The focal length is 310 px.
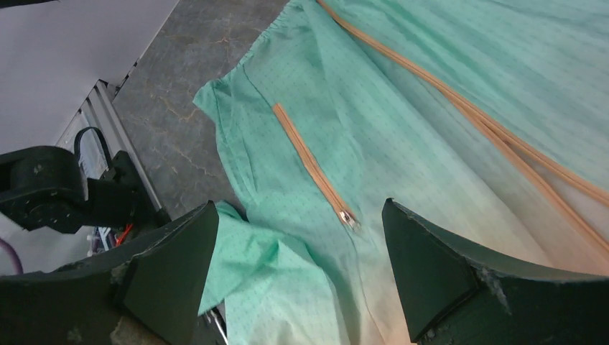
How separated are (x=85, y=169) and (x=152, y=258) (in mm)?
555

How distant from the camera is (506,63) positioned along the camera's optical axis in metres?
0.223

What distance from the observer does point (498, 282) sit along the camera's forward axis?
0.063 m

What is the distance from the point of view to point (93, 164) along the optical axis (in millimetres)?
519

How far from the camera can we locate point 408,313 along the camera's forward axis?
116mm

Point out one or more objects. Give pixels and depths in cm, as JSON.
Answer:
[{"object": "pocket zip", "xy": [312, 164], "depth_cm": 30.0}]

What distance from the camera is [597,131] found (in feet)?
0.634

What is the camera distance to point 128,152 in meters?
0.483

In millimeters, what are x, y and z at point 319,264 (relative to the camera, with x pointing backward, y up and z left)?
(-272, -80, -14)

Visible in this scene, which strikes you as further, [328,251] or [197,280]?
[328,251]

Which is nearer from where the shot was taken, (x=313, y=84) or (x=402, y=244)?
(x=402, y=244)

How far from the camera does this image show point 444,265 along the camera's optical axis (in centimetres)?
8.7

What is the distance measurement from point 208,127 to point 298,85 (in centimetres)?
14.1

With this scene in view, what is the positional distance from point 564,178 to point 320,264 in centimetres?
18.6

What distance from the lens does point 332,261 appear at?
0.880 ft

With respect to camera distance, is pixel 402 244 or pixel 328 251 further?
pixel 328 251

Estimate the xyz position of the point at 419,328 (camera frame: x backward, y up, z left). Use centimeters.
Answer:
(-10.6, -5.3, -4.0)

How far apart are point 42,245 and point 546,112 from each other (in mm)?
735
